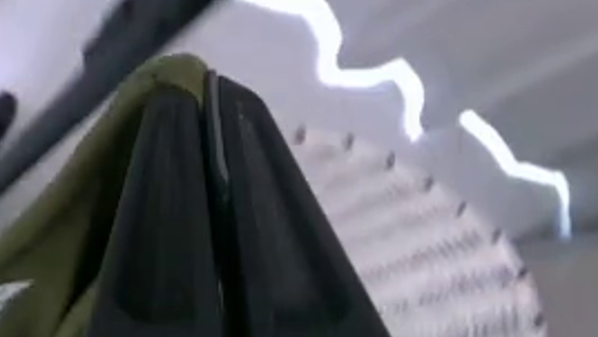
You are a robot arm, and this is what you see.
Prompt: What's the camera's distance to pixel (547, 18)?
Response: 107.2 centimeters

Prompt: Tell me the distance from the viewpoint to pixel (514, 213).
Response: 137.5 centimeters

Prompt: Determine the distance from pixel (547, 18) to pixel (246, 52).
Response: 41.6 centimeters

Prompt: From the camera, how far is pixel (246, 52)?
Response: 108.5 centimeters

Prompt: Which of these is closer to the viewer: pixel (105, 50) or pixel (275, 92)?
Response: pixel (105, 50)

Prompt: Looking from the camera, how much further away is pixel (558, 148) than pixel (326, 179)?
Response: 80.1 centimeters

